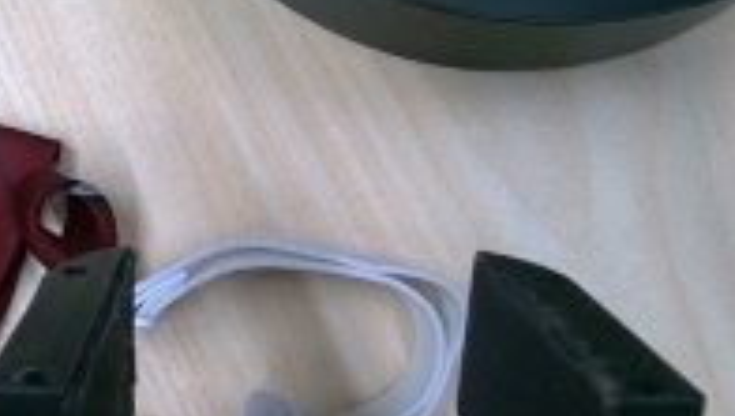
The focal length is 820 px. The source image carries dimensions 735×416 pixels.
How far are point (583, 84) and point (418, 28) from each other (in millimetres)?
41

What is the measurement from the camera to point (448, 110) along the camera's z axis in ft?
0.531

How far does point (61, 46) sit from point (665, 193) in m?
0.119

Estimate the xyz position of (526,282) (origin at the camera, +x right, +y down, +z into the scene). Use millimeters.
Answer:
(17, 8, 94)

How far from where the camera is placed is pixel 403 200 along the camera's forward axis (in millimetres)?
159

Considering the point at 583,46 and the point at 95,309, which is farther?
the point at 583,46

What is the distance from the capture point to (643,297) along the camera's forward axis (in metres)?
0.164

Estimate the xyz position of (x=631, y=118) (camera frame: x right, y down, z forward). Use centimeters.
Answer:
(4.9, -1.7, 16.7)

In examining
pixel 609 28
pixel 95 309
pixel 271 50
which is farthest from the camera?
pixel 271 50

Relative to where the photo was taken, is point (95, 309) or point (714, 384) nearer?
point (95, 309)

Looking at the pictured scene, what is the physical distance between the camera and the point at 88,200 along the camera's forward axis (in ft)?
0.456

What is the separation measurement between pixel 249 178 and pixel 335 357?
0.124ft

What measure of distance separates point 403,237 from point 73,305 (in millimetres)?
85

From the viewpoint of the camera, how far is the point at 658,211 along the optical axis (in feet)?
0.544

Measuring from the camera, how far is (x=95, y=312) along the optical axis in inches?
3.18

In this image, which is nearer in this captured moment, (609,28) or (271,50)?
(609,28)

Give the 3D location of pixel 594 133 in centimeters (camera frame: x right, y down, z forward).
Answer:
(4.2, -1.4, 16.5)

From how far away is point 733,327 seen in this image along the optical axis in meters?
0.166

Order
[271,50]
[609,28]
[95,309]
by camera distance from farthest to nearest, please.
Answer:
[271,50], [609,28], [95,309]

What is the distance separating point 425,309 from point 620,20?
56mm

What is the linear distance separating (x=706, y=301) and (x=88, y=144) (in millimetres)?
121

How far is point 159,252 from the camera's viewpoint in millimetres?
151

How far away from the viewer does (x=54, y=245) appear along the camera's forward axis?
14.0cm
